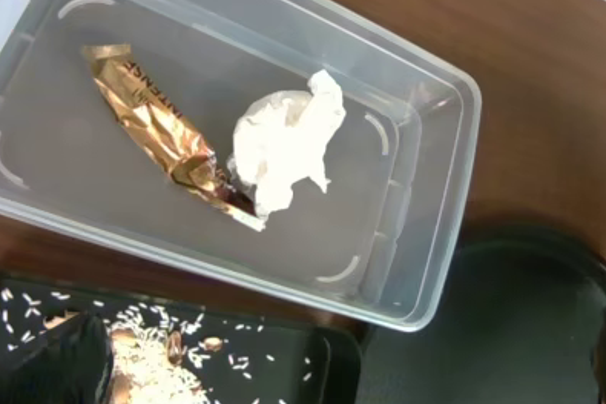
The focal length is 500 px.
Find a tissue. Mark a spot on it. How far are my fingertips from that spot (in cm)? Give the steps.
Where the fingertips would meet: pixel (350, 335), depth ≈ 9.5 cm
Tissue: pixel (290, 120), depth ≈ 36.5 cm
Ahead = object depth - fingertip depth = 36.5 - 9.5 = 27.0 cm
Right of the fingertips ≈ -4.7 cm
Down from the fingertips ≈ -6.2 cm
Straight-line distance = sqrt(ahead^2 + right^2 + down^2) = sqrt(27.0^2 + (-4.7)^2 + (-6.2)^2) = 28.1 cm
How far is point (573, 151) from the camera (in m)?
0.54
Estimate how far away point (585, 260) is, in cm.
49.3
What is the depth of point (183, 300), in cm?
35.6
